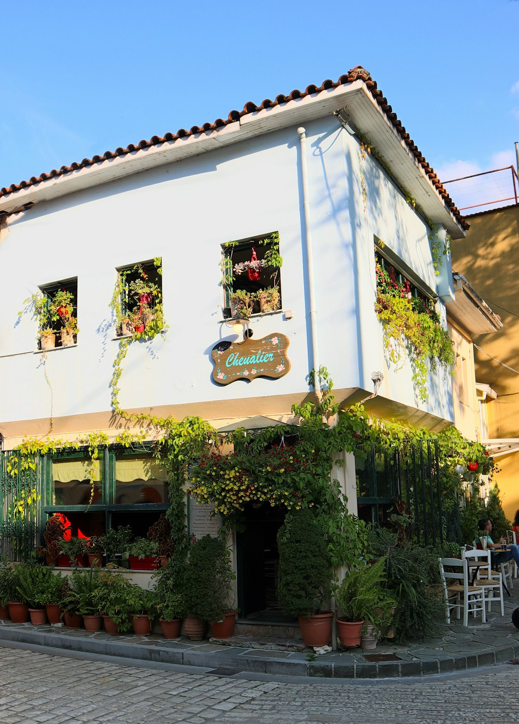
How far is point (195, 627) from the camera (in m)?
9.250
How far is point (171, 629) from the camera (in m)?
9.422
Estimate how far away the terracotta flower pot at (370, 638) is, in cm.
850.8
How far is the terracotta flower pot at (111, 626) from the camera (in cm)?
979.7
